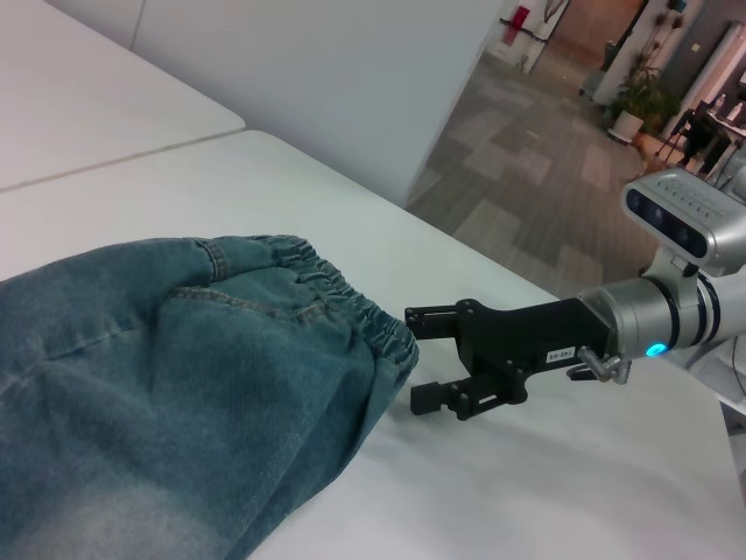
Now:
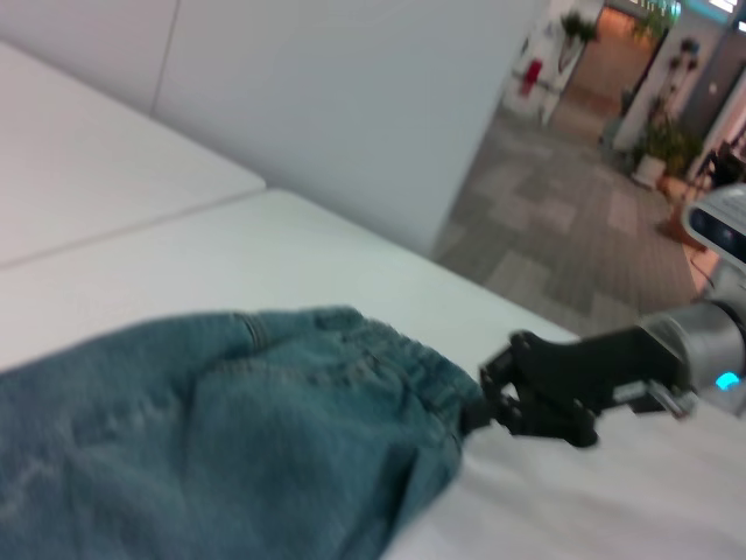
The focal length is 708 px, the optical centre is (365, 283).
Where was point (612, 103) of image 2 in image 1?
[595, 56]
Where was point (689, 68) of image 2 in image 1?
[674, 26]
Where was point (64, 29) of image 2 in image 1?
out of view
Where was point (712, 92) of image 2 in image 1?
[695, 52]
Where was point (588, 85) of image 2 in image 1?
[572, 36]
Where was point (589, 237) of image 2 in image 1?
[561, 190]
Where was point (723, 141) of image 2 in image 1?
[701, 102]
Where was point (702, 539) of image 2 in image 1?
[631, 476]
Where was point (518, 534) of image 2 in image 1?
[464, 464]
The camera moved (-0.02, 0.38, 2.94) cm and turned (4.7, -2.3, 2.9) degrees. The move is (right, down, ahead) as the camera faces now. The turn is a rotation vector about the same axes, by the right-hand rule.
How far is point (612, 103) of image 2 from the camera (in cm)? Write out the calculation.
In image 1: (595, 56)
Lens distortion: small
Corrected for the turn = (595, 56) rotated by (-4.7, 2.3, -2.9) degrees = (611, 104)
Shift in x = 611 − 612 = -1 px, too small to triangulate
Depth by eye ≈ 589.7 cm
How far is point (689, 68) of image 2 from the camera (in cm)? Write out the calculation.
In image 1: (674, 26)
Lens distortion: small
Corrected for the turn = (674, 26) rotated by (-4.7, 2.3, -2.9) degrees = (688, 70)
Shift in y = 70 − 68 = 2 px, too small to triangulate
Depth by eye ≈ 566.6 cm
